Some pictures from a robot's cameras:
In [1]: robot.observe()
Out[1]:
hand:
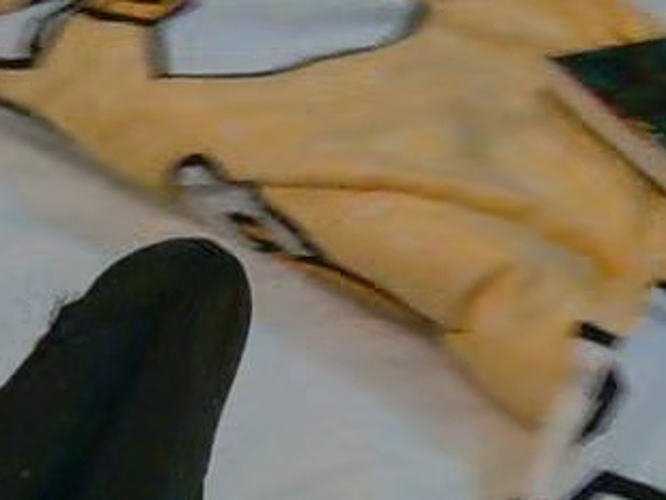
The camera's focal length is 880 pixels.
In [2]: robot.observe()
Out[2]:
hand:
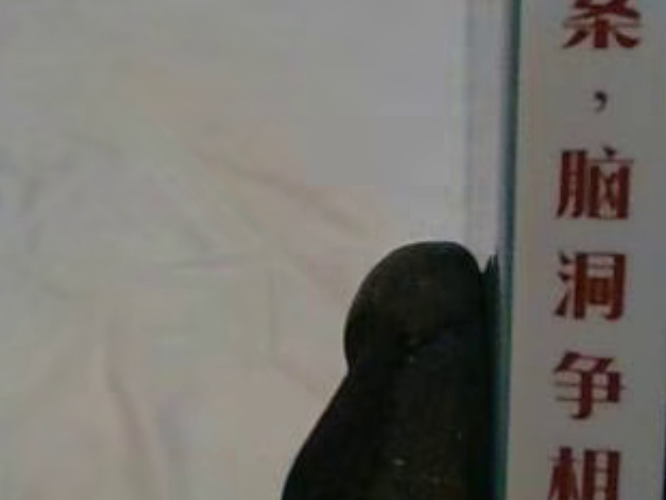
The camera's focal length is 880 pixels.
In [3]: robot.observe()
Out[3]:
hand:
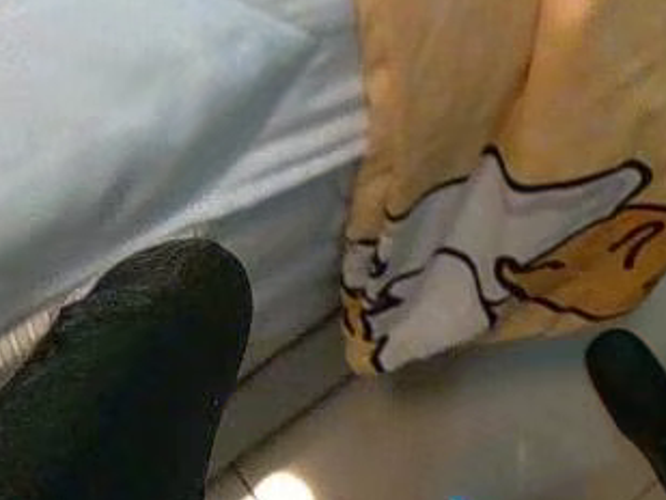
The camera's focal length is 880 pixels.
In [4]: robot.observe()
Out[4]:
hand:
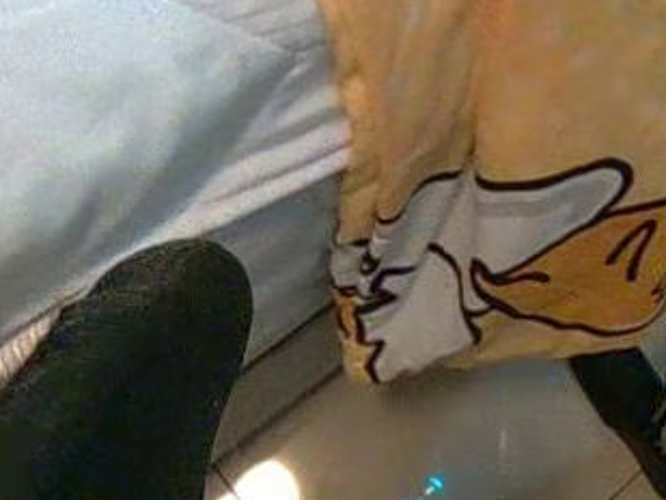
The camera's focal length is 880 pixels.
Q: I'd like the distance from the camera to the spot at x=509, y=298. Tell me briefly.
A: 16.9 in, roughly.
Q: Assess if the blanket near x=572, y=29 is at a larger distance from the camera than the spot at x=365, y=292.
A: No
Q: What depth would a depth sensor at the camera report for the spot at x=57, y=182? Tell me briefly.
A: About 10.4 in.
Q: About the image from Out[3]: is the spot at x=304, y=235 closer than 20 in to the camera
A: Yes
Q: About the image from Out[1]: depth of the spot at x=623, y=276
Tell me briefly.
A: 11.4 in from the camera.
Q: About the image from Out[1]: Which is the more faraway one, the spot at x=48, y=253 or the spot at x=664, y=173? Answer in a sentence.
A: The spot at x=48, y=253 sits farther back.
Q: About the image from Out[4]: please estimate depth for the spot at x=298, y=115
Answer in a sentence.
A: It's 11.9 in away.
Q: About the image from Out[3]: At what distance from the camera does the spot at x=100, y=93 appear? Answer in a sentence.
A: The depth is 10.6 in.
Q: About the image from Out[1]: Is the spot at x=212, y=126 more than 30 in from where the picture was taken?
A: No
